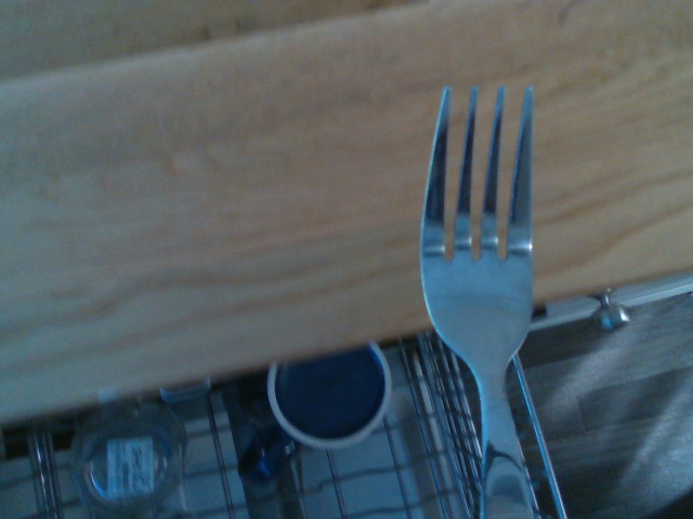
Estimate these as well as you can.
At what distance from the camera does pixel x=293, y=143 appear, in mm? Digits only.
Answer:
276
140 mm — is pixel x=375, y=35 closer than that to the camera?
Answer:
nope
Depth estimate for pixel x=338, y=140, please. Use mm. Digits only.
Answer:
277
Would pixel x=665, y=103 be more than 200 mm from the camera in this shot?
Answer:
yep
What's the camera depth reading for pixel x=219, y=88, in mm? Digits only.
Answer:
280
